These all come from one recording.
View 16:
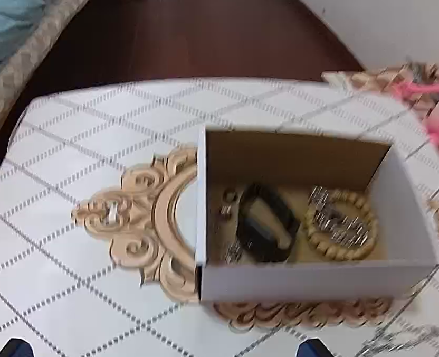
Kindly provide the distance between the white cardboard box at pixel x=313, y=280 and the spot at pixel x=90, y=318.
about 6.7 inches
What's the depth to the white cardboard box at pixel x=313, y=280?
about 8.0 inches
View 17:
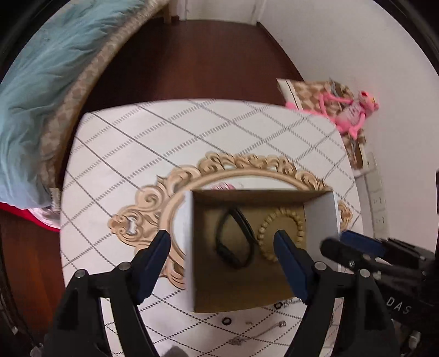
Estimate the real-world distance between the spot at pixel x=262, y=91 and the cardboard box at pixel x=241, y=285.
about 42.2 inches
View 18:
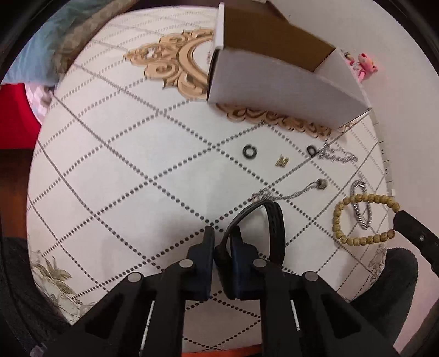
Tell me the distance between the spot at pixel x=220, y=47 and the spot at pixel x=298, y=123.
about 5.1 inches
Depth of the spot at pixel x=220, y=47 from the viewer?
about 3.5 inches
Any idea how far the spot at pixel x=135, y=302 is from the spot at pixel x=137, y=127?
about 5.6 inches
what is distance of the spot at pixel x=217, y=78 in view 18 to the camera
about 4.9 inches
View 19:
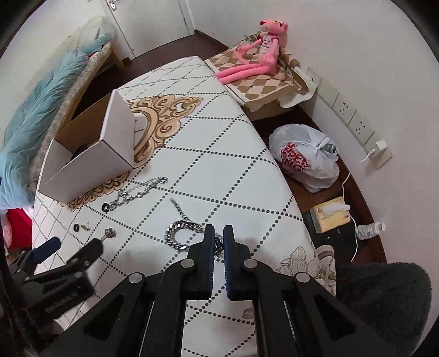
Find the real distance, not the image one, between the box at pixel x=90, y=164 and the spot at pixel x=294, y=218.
about 9.8 inches
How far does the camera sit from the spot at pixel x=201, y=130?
about 8.7 inches
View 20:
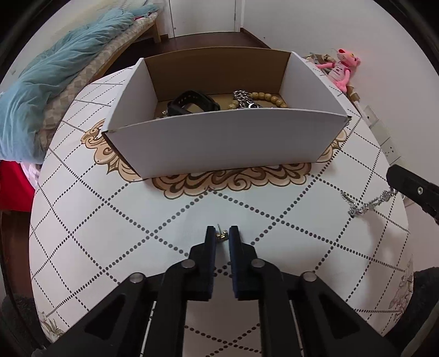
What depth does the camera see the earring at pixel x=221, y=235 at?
about 5.1 inches
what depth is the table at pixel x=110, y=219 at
about 5.3 inches
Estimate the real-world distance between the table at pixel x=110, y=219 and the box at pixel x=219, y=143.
about 4.8 inches
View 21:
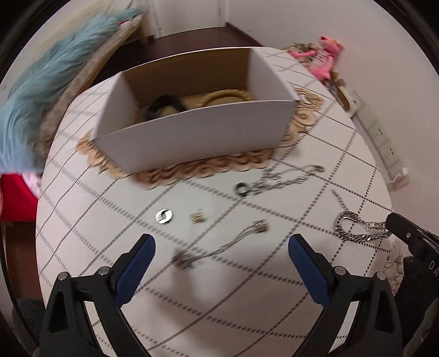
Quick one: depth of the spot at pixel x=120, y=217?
about 6.1 inches
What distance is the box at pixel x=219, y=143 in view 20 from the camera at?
about 4.5 inches
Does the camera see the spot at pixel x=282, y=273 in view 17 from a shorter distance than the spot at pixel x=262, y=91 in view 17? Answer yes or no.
yes
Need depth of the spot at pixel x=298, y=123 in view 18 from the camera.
about 6.9 inches
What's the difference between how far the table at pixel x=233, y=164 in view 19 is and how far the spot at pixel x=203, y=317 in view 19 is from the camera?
about 2.3 inches
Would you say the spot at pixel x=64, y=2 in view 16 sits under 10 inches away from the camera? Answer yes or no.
no
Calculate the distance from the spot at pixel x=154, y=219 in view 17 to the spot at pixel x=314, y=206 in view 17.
about 8.8 inches
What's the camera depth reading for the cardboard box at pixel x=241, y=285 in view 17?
about 7.9 inches
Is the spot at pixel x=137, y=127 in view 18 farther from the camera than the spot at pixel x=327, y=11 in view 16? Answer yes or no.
no
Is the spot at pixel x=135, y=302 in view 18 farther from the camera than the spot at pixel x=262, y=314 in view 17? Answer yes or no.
no
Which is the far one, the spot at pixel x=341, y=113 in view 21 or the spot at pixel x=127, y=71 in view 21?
the spot at pixel x=341, y=113 in view 21
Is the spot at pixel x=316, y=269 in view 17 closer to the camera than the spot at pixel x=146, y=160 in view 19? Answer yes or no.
yes
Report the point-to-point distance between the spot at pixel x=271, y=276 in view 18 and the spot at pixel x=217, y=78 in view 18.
about 5.8 inches
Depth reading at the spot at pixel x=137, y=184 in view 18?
about 5.2 inches
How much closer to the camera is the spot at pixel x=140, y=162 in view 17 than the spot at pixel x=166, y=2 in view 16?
65.6 inches
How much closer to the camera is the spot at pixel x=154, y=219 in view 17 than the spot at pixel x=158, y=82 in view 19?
3.5 inches
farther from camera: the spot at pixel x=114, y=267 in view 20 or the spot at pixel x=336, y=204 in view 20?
the spot at pixel x=336, y=204 in view 20
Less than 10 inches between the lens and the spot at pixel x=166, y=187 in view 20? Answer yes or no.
yes
